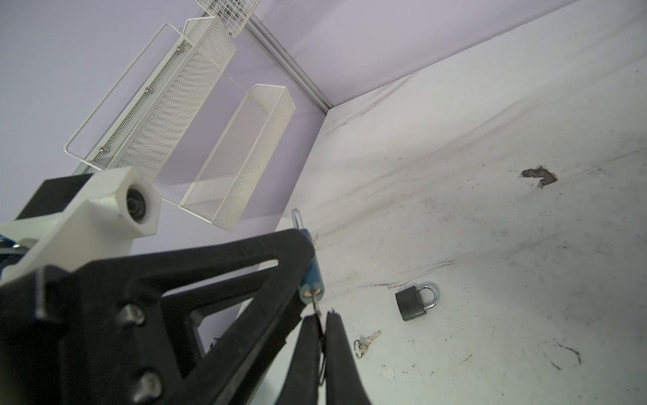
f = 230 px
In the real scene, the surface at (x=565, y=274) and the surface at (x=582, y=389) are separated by 8 cm, point to point.
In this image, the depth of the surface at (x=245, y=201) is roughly 49 cm.
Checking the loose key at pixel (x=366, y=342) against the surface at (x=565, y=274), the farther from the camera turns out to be the loose key at pixel (x=366, y=342).
